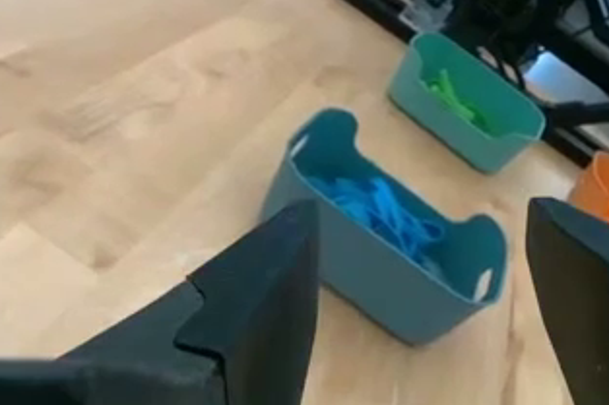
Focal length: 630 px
Placing a thin print of this photo face up on a lightbox and looking down, which side would the teal-green basket seen at 511,113 appear on: left or right? right
Would the teal-green basket seen at 511,113 sit on the right once the photo is rotated through 180 degrees? no
